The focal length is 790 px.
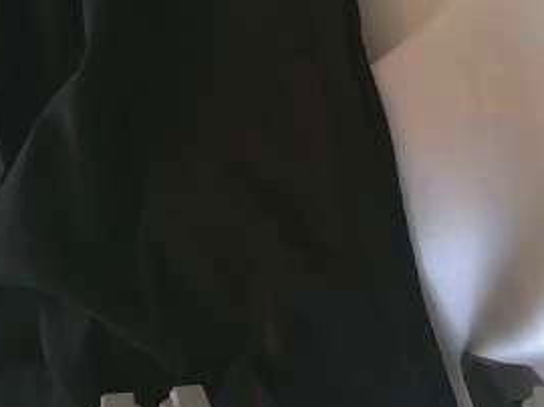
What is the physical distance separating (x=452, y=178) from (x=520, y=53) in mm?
37

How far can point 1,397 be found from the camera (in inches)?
12.69

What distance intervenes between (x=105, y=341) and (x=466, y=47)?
153 mm

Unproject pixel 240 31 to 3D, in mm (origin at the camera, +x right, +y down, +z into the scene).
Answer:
(-10, -57, 261)

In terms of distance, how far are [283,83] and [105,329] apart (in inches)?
3.97

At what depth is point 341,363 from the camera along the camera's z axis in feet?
0.698

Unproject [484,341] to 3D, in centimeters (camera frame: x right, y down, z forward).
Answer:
(5.5, 3.6, 20.2)

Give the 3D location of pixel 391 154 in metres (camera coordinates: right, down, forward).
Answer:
(0.034, -0.014, 0.218)

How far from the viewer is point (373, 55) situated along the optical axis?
0.232 m

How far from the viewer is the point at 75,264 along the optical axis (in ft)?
0.848

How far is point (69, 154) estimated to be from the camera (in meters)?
0.271

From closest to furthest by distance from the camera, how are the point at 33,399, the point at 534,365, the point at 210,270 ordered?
the point at 534,365 → the point at 210,270 → the point at 33,399

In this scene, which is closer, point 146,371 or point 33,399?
point 146,371

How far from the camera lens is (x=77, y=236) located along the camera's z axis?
0.260m

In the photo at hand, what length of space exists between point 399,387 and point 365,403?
0.010 metres

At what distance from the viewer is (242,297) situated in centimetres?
23.4

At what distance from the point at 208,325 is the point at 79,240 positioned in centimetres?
5.4

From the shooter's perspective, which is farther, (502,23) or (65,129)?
(65,129)

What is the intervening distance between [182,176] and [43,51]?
12.6cm

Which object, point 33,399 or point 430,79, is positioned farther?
point 33,399

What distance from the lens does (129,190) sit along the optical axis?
0.866 feet

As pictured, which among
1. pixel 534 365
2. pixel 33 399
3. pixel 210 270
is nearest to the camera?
pixel 534 365

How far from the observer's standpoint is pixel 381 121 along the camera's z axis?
0.221 metres
